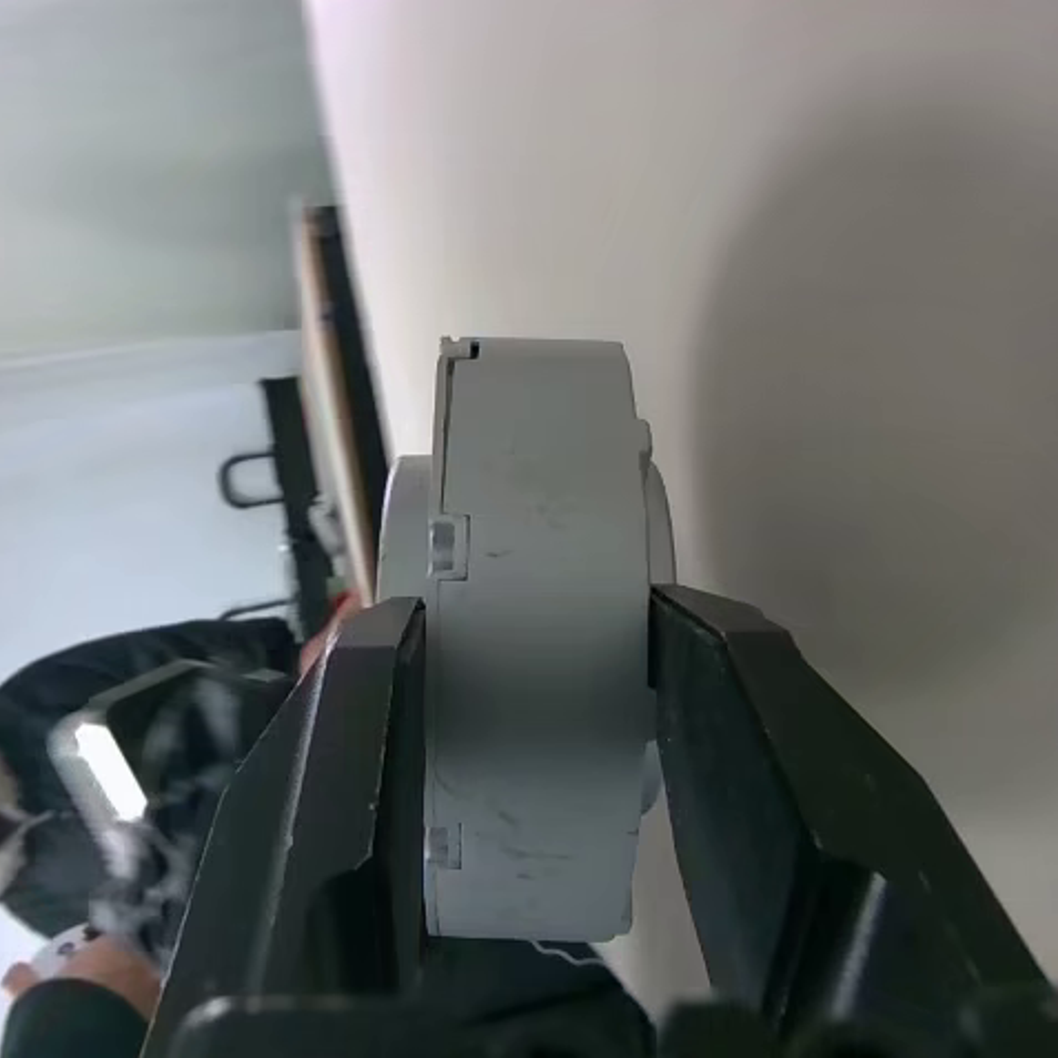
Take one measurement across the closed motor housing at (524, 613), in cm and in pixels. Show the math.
True span ≈ 7.6 cm
Edge pixels: (514, 936), (534, 339)
Span in pixels = √((534 − 514)² + (936 − 339)²) = 597 px
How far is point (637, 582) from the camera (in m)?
0.094
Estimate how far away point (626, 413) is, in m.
0.107
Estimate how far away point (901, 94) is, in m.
0.121
